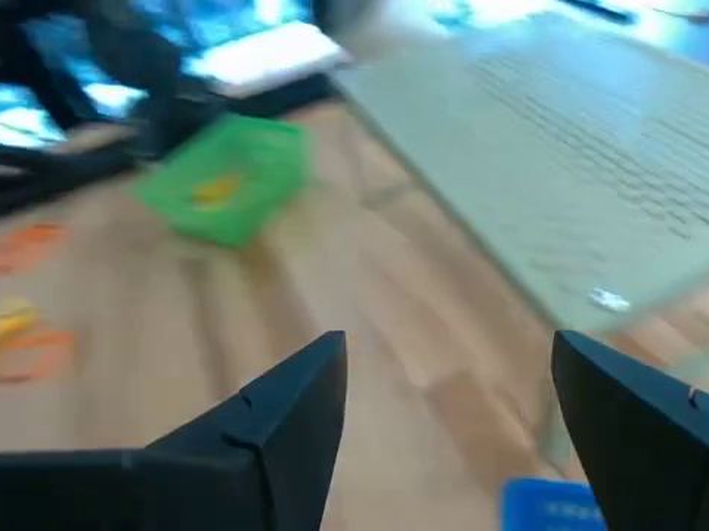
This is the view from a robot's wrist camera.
<question>How far in front of the end effector tip, along its axis, is the blue basket near (547, 506)?</question>
<answer>I'd say 0.07 meters.</answer>
<question>Alignment to the blue basket near (547, 506), two components please: lateral and vertical.</question>
<answer>Go 0.05 meters to the right and 0.13 meters down.</answer>
